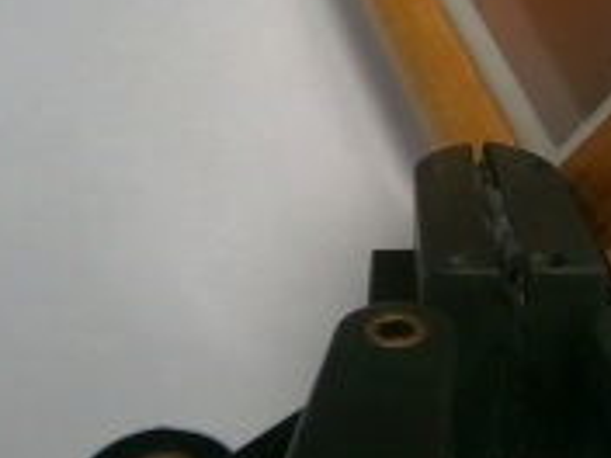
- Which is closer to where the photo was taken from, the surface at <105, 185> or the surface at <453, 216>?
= surface at <453, 216>
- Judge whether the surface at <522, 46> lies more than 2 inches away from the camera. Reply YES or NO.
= YES
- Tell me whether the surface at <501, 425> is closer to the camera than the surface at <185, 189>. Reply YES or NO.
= YES
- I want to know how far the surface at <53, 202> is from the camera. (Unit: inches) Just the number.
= 5.4
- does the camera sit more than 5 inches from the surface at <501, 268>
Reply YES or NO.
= NO
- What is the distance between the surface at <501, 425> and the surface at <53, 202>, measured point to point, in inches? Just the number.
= 3.6
